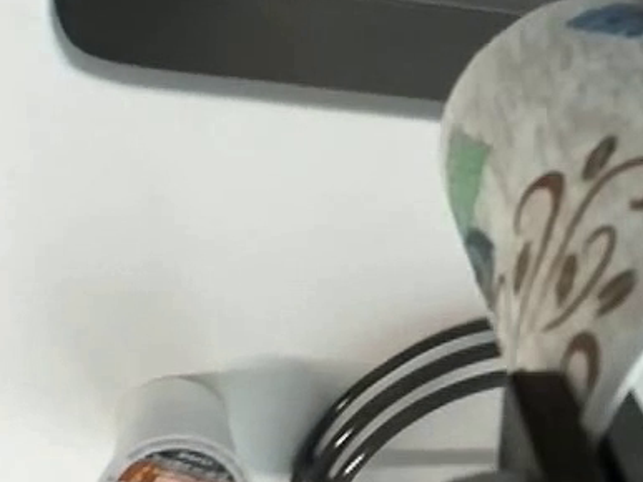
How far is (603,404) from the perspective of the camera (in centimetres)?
15.0

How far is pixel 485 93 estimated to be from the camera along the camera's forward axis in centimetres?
22.1

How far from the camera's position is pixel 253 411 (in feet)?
1.394

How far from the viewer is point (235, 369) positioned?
0.416 meters

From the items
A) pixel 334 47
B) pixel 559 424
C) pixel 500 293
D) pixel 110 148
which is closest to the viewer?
pixel 559 424

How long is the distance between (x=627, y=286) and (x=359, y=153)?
0.241 m

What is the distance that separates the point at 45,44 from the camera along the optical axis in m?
0.362

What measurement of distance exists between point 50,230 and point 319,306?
9.1cm

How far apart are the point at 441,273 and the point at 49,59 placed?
0.469 ft

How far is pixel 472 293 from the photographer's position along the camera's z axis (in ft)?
1.356

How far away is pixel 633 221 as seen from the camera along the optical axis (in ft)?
0.511

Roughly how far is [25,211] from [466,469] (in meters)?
0.184

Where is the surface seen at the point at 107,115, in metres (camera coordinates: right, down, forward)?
(-0.065, -0.038, 0.373)

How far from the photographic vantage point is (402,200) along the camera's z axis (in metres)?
0.395

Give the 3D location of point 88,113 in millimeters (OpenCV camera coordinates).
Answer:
(-70, -38, 372)

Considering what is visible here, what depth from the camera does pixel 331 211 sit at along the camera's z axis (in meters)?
0.394

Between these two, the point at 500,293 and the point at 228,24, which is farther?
the point at 228,24

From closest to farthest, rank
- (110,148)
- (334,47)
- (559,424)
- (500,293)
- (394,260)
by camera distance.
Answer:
(559,424) < (500,293) < (110,148) < (394,260) < (334,47)

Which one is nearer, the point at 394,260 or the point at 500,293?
the point at 500,293

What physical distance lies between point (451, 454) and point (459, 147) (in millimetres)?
235

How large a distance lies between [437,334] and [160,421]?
0.328 feet

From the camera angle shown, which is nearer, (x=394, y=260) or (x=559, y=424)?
(x=559, y=424)

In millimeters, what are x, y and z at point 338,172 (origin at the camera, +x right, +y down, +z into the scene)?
(5, -22, 389)
